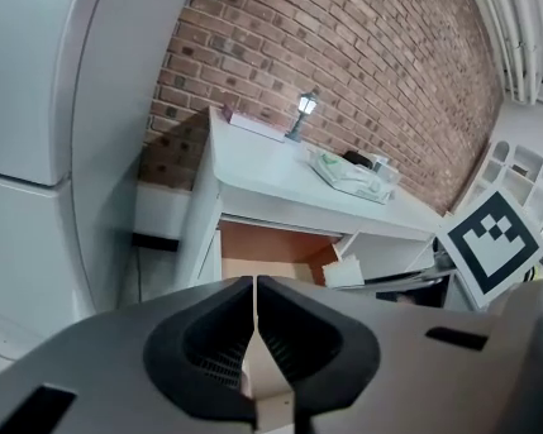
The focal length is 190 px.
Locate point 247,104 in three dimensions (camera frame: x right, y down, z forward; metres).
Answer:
(-0.088, -0.435, 0.656)

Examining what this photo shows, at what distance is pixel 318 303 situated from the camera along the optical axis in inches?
3.18

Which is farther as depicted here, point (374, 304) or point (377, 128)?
point (377, 128)

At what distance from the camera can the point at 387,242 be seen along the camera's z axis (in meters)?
0.83

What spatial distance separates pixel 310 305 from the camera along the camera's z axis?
0.08 m

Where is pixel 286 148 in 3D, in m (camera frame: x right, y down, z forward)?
(0.038, -0.161, 0.434)

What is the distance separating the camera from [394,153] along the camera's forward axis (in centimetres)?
110.8

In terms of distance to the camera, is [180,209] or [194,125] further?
[180,209]

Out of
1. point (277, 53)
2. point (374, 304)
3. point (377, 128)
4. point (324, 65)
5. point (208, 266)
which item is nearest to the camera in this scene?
point (374, 304)

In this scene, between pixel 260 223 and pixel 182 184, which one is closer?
pixel 260 223

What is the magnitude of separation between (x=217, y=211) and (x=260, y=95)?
597 mm

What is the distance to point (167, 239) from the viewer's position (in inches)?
34.95

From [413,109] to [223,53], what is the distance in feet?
3.77

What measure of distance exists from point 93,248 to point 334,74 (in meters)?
1.01

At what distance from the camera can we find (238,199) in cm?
27.0

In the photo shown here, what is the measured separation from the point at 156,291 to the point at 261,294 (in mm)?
854

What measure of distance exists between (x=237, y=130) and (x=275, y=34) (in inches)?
20.02

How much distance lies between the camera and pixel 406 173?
1.29 m

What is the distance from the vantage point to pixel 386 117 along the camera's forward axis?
91.2 centimetres

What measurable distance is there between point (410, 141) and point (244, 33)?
1.22 metres

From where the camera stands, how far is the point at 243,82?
0.60 metres

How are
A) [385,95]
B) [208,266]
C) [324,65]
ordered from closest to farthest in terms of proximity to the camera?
[208,266] → [324,65] → [385,95]

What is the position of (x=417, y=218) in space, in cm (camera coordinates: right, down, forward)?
(40.2, 1.4, 47.2)
